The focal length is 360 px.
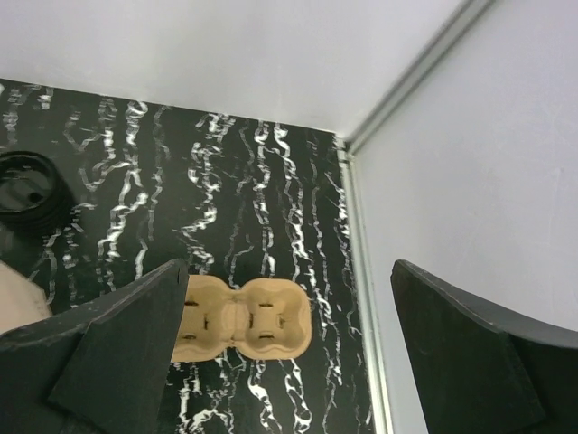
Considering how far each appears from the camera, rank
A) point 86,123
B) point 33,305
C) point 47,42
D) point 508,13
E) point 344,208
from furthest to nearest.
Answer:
point 344,208
point 86,123
point 47,42
point 508,13
point 33,305

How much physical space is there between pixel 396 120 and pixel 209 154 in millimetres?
335

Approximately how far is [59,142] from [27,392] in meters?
0.586

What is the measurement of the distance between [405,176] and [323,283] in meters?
0.225

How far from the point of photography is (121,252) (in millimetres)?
506

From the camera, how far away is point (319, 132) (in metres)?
0.717

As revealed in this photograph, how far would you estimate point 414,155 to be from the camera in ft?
1.878

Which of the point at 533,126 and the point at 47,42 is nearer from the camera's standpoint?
the point at 533,126

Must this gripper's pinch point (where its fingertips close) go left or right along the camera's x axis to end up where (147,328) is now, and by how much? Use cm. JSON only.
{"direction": "left", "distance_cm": 4.3}

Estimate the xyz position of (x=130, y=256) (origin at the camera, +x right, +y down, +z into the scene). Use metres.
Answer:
(-0.234, 0.051, 0.508)

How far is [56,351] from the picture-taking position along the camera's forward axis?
0.067 metres

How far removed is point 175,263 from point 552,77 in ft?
1.435

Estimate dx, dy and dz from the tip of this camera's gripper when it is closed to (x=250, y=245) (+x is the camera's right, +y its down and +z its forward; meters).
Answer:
(-0.066, 0.021, 0.427)

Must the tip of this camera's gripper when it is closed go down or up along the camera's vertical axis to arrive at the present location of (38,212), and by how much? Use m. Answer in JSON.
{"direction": "up", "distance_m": 0.030}

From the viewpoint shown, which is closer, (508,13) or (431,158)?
(508,13)

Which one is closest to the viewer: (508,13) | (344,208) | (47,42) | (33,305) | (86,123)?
(33,305)

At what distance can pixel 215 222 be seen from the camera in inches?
22.49

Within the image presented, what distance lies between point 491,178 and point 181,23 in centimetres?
45.5

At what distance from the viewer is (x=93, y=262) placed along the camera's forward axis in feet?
1.606

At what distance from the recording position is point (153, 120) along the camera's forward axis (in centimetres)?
60.2

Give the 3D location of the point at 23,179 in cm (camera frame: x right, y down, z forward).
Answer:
(-34.0, -5.2, 44.1)

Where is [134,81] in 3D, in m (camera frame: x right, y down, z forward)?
(-0.257, -0.225, 0.568)

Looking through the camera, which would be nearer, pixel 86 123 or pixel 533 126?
pixel 533 126

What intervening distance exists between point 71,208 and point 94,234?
47 millimetres

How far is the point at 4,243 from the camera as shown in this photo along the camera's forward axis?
0.462 metres

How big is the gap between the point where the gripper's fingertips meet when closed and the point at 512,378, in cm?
9.3

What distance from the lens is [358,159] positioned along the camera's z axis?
28.82 inches
